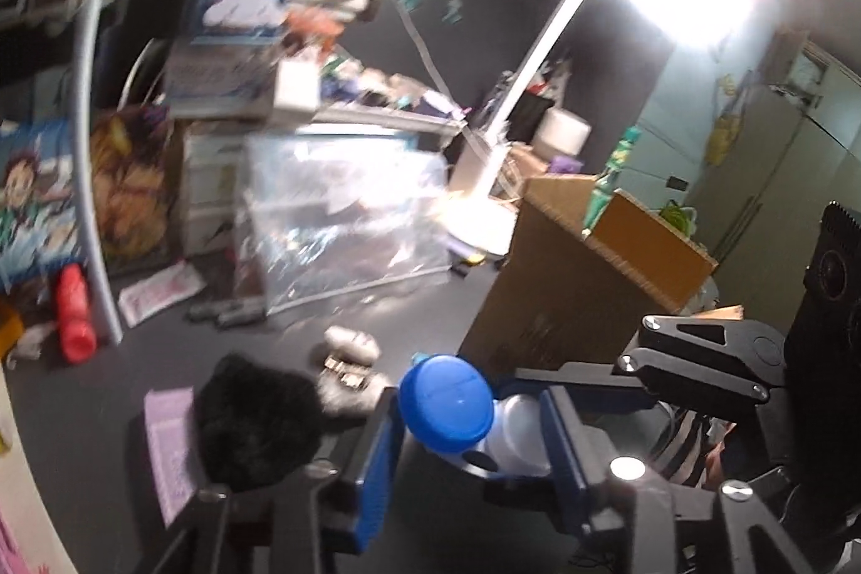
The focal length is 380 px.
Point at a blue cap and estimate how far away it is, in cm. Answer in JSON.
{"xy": [444, 398], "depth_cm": 11.0}
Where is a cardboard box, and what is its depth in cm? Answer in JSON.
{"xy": [569, 297], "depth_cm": 25.7}
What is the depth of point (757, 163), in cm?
201.3
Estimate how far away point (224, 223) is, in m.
0.320
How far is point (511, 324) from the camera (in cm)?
30.9
